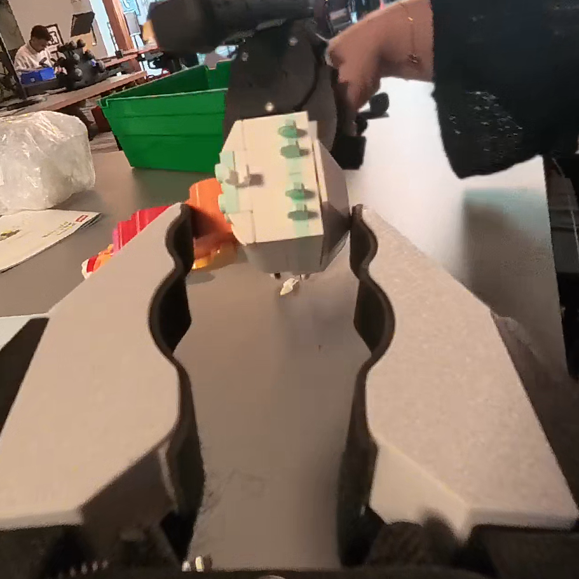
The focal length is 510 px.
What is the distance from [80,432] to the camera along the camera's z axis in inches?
2.85

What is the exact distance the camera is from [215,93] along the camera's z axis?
53.4 cm

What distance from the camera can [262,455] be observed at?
0.767 feet

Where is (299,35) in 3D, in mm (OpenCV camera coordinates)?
(5, -160, 311)

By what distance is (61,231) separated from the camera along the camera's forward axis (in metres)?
0.551

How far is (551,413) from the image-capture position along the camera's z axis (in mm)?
78

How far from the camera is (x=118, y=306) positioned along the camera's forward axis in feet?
0.313

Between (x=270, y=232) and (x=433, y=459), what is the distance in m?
0.064

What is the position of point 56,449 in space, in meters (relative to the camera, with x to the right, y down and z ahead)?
(-0.032, 0.021, 0.070)

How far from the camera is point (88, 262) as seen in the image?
444mm

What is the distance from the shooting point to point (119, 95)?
0.690 meters

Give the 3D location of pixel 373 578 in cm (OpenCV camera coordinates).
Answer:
(0.8, 2.9, 5.5)

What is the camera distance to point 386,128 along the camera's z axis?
65.0 cm
